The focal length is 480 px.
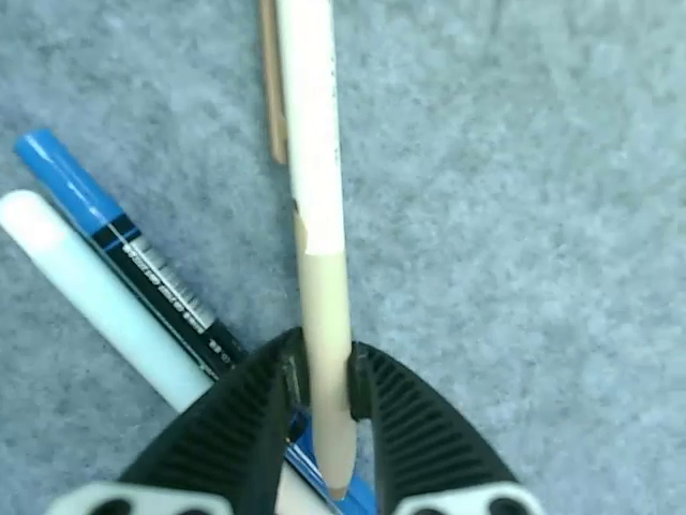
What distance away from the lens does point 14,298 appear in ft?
0.415

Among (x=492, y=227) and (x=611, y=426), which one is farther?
(x=611, y=426)

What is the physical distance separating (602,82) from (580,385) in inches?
3.24

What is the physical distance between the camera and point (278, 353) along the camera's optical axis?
0.369 feet

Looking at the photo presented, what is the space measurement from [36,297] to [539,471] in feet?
0.502

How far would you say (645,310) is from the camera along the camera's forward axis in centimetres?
13.1

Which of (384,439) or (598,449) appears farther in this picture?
(598,449)

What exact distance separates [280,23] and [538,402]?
121 millimetres

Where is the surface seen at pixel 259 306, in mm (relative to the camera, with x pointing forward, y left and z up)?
(128, 25, -13)

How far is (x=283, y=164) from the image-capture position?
0.378 feet

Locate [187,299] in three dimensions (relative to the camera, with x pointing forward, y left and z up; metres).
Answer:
(0.123, 0.043, -0.011)

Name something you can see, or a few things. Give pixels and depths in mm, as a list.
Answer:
- white marker (75, 279): 116 mm
- beige pen (312, 161): 98 mm
- blue pen (87, 205): 111 mm

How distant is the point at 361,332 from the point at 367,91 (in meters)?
0.062

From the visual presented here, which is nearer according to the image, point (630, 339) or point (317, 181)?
point (317, 181)

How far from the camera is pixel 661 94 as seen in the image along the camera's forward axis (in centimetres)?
11.2

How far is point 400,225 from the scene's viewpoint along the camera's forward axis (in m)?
0.121

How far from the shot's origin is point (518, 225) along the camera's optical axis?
12.2cm

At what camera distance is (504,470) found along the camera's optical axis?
8.1 cm
